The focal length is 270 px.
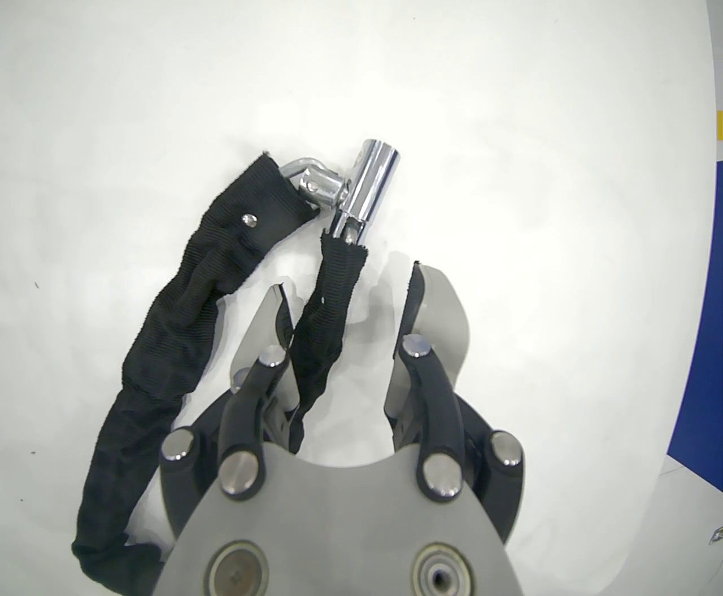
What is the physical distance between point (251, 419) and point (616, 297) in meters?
0.21

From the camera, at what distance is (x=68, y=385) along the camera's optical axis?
146 millimetres

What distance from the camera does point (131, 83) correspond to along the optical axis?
12.3cm

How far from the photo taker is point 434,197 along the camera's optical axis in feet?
0.46

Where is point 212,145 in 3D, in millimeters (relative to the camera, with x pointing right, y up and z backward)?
(-67, 68, -130)

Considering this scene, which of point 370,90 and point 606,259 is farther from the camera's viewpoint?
point 606,259

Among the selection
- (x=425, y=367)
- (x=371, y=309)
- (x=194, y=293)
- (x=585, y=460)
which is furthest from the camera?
(x=585, y=460)

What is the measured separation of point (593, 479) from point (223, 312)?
0.28 meters

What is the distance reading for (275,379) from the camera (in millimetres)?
83

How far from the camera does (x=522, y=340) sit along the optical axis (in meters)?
0.15

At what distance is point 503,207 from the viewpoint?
5.59 inches

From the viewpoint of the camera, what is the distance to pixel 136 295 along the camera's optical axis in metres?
0.14

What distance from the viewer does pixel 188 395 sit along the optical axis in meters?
0.15

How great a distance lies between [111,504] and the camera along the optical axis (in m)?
0.14

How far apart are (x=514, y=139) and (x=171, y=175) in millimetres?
176

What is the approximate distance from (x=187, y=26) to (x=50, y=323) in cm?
17.1

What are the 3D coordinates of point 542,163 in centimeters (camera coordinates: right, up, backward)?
(10.3, 6.6, -13.9)

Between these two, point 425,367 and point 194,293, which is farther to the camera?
point 194,293

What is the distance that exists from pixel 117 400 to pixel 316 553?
14.4cm

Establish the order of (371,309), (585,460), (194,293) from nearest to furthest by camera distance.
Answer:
1. (194,293)
2. (371,309)
3. (585,460)

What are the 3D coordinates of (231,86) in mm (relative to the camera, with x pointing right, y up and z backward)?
(-57, 96, -126)

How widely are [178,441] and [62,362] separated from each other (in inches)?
5.50

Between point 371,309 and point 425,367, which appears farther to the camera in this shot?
point 371,309
